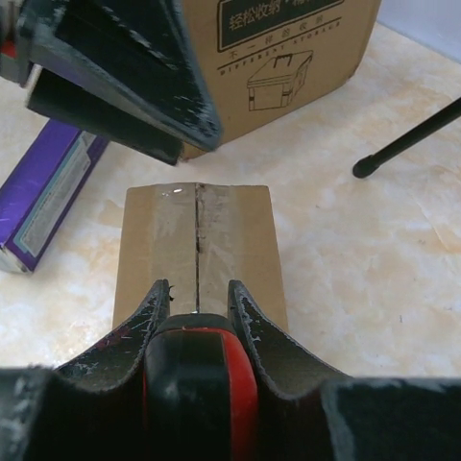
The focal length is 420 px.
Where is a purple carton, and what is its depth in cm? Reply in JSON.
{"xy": [15, 228], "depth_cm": 34.7}
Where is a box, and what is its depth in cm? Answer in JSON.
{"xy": [199, 239], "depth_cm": 24.7}
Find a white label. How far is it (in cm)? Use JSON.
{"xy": [52, 202], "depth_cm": 38.6}
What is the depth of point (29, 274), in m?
0.379
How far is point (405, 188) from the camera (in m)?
0.420
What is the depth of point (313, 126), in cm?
47.1
